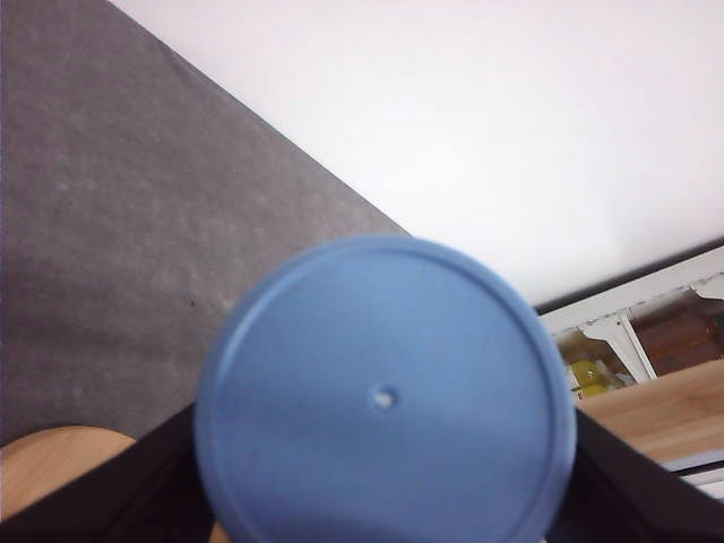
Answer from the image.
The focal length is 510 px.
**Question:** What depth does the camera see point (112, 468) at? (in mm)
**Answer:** 77 mm.

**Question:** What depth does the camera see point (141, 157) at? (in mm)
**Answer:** 444 mm.

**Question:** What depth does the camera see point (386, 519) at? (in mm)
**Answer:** 73 mm.

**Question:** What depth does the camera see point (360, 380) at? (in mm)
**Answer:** 77 mm.

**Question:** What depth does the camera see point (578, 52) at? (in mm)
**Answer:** 677 mm.

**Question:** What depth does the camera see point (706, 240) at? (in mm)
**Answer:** 1378 mm.

